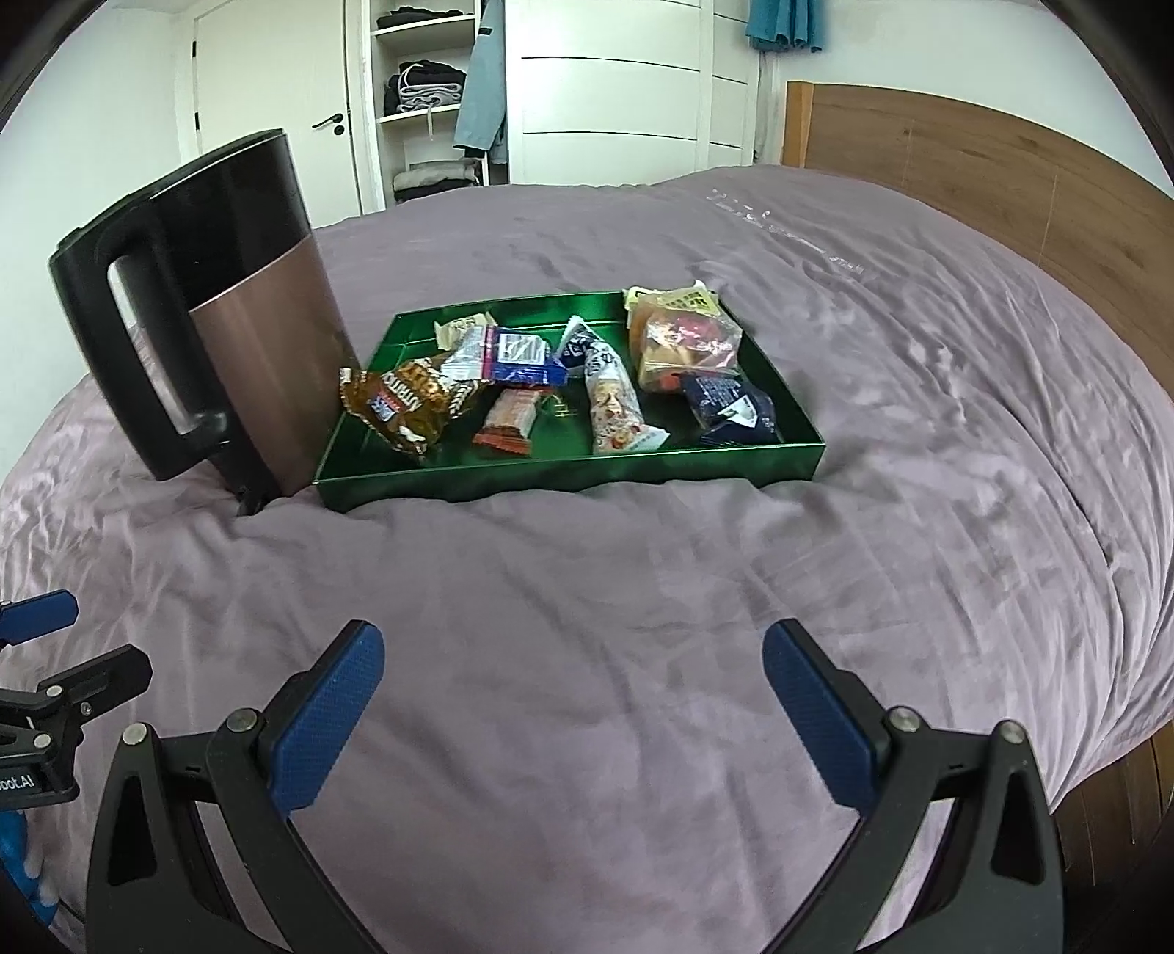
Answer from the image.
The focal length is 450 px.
If this photo were flipped horizontally, which side would the tall copper-and-black kettle be on, right or left?
=> right
Suppose the blue-and-white packet at (517, 357) is moved to where the tall copper-and-black kettle now sits. Which way does it go in the image, right or left?
=> left
If a cursor moved straight across the picture from right to left, would it pass the dark blue packet at (729, 408) before the blue-and-white packet at (517, 357)?
=> yes
Compared with the spot now at the image centre, does the brown packet at (400, 401) slip out of the picture earlier or later when the camera turns right?
=> earlier
Does the blue-and-white packet at (517, 357) miss out on being the less distant of it and the tall copper-and-black kettle from the lens?
=> yes
